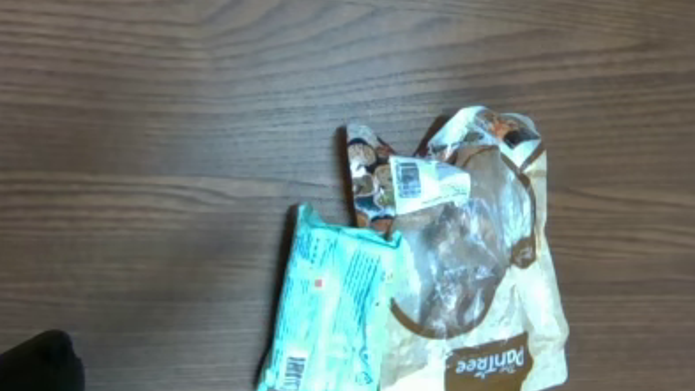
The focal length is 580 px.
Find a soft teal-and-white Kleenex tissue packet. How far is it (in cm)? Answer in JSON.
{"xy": [329, 337], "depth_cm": 36.2}
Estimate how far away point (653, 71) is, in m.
0.461
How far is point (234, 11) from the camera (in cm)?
37.3
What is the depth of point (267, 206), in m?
0.377
